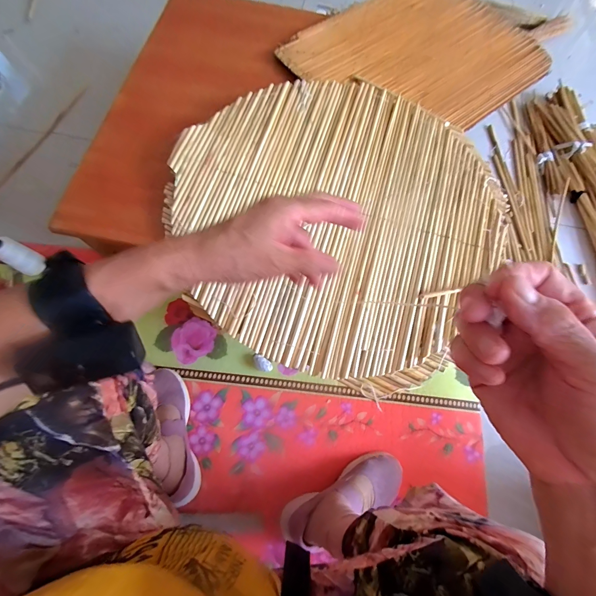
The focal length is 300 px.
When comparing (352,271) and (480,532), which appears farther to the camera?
(352,271)

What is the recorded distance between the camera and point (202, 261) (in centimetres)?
23.3

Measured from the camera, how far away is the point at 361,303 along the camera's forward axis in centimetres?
49.0

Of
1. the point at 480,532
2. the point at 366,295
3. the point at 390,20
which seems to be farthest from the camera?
the point at 390,20

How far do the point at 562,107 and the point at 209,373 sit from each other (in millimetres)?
1257

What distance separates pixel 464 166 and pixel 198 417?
0.718 metres

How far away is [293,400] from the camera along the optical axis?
664 millimetres

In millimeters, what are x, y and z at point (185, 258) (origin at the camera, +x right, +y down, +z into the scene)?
(-85, -30, 230)

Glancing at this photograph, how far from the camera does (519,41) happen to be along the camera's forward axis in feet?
2.304

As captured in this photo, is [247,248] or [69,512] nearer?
[247,248]

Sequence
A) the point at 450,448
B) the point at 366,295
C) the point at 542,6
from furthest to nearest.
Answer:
the point at 542,6 > the point at 450,448 > the point at 366,295

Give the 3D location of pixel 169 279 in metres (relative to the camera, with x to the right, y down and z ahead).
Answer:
(-0.099, -0.014, 0.232)

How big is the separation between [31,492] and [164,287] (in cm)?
22.8

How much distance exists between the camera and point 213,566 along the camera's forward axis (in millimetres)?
298

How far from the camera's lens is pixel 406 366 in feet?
1.539

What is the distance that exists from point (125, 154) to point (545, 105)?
1.183 meters

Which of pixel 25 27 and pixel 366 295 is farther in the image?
pixel 25 27

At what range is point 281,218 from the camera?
0.243 meters

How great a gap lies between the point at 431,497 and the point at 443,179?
1.663 ft

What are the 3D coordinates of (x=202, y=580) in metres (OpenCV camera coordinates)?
(-0.088, 0.261, 0.284)

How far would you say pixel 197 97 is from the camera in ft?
1.981

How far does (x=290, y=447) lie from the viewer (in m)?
0.643

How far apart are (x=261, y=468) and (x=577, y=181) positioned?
3.650ft
